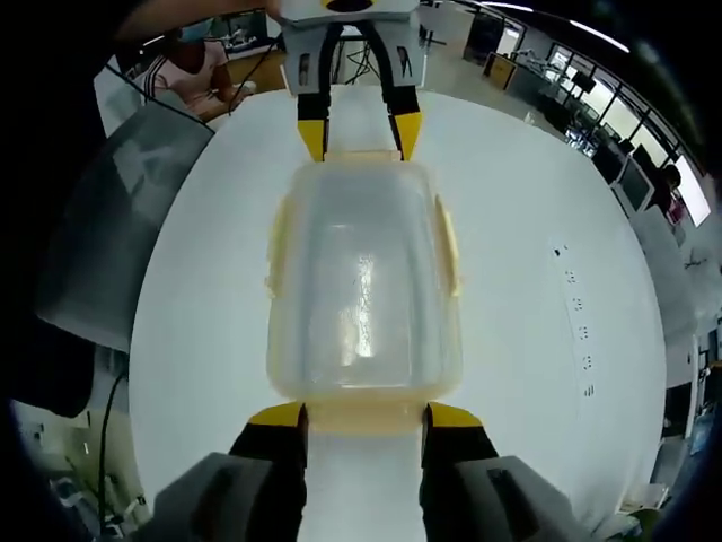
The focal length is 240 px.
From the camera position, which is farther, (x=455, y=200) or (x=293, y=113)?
(x=293, y=113)

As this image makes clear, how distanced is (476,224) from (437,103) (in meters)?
0.40

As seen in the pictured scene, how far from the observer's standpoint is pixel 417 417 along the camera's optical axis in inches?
4.07

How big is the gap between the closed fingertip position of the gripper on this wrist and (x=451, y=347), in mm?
108

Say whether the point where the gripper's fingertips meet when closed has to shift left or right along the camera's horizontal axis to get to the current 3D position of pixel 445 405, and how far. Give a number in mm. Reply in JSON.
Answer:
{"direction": "right", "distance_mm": 27}

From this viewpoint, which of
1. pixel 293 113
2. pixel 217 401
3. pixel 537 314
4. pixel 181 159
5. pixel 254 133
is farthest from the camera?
pixel 293 113

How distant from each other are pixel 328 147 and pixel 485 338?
0.34m

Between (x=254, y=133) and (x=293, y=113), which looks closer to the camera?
(x=254, y=133)

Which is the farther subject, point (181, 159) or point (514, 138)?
point (514, 138)

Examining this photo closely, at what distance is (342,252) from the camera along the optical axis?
21.1 centimetres

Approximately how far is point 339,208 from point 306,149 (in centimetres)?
17.6

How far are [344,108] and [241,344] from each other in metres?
0.45

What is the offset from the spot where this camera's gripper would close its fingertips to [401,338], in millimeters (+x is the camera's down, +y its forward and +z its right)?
(-17, 58, 19)

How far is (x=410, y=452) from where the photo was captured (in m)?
0.17

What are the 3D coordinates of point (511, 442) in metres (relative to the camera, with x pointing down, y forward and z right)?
(0.159, 0.175, 0.155)

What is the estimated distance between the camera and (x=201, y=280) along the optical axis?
22.2cm

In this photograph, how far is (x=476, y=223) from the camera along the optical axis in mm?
273

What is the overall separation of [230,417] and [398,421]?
6.53 inches

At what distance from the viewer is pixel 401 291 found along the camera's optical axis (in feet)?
0.66

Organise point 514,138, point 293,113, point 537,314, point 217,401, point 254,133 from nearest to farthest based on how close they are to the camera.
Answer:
point 217,401, point 537,314, point 254,133, point 293,113, point 514,138

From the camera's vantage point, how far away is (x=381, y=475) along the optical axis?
16.4cm

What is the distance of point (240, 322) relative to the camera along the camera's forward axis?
0.21 metres

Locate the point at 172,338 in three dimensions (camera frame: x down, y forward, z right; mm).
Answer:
(53, 195, -210)

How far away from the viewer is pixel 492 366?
0.677 feet

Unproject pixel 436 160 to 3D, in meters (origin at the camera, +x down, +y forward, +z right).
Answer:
(-0.200, 0.316, 0.112)

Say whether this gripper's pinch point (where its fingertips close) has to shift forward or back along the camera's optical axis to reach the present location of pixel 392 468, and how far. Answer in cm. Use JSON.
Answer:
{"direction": "forward", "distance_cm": 4.0}

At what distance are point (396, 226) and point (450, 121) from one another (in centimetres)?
37.2
